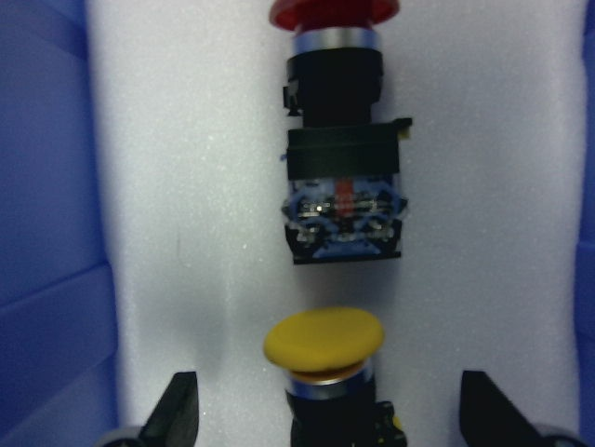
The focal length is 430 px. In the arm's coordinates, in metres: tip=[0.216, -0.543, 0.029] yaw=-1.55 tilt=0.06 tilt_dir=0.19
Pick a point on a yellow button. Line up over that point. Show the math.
Yellow button: pixel (327, 339)
Where the gripper would land: (333, 380)
Offset right in the image ≈ -0.003 m
Offset up in the image ≈ 0.023 m
Image right, in the arm's axes = (cos(yaw), sin(yaw)) = (cos(-1.55), sin(-1.55)) = (0.021, -1.000)
Image up, in the arm's axes = (-sin(yaw), cos(yaw)) = (1.000, 0.021)
Move = offset right · image right + offset up · image up = -0.003 · (0.021, -1.000) + 0.023 · (1.000, 0.021) = (0.023, 0.003) m
New position = tip + move = (0.216, -0.543) + (0.023, 0.003) = (0.239, -0.540) m
Distance to move = √(0.023² + 0.003²) = 0.023 m
Lined up before moving (within 0.02 m)? 0.023 ≥ 0.02, so no
